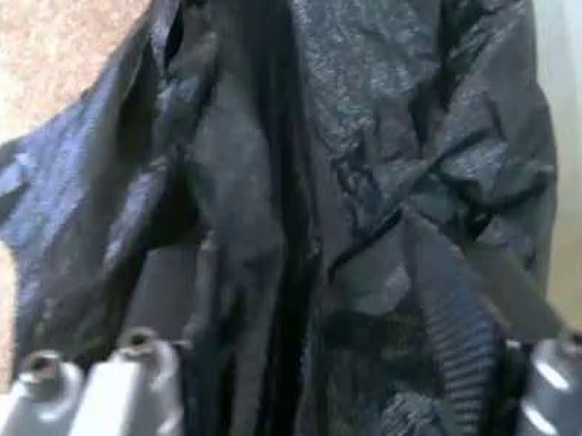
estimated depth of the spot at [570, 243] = 266 millimeters
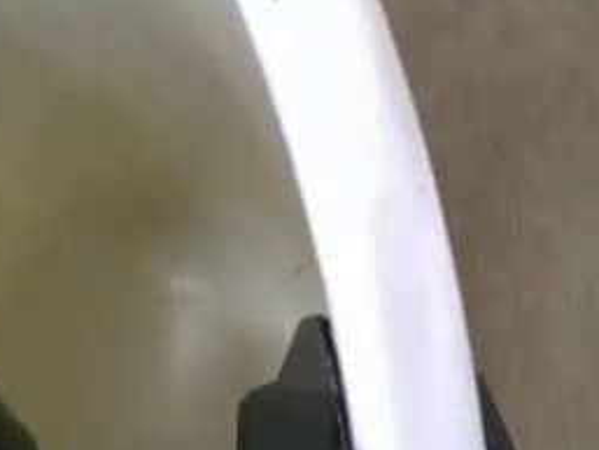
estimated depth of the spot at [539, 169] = 406 millimeters
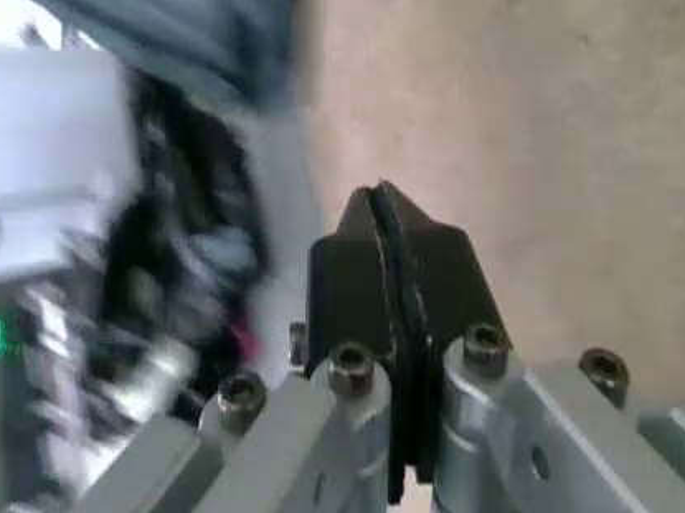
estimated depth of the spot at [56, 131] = 1231 millimeters
